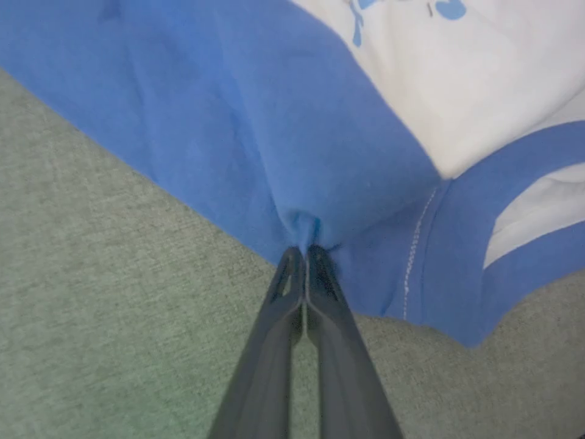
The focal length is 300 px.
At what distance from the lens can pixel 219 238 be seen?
0.371 ft

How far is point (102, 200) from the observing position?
4.49 inches

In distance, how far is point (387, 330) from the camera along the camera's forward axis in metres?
0.12

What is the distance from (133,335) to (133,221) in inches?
1.58

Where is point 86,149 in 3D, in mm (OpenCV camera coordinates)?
(-78, -26, 117)

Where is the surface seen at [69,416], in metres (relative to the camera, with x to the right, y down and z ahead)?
(-0.077, 0.068, 0.106)

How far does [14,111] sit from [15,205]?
3.9 cm

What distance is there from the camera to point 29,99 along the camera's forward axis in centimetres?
12.1

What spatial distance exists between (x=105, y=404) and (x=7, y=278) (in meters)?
0.06

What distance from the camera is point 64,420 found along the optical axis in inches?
4.17

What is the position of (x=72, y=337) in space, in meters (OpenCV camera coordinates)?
(-0.076, 0.041, 0.108)

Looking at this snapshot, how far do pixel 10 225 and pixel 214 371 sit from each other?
0.09m

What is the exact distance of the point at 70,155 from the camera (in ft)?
0.38

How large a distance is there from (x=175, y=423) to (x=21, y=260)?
3.14 inches

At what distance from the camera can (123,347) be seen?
10.8cm

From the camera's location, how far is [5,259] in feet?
0.36

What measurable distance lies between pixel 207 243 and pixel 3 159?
0.09 meters

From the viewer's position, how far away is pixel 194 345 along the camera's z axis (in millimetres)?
109
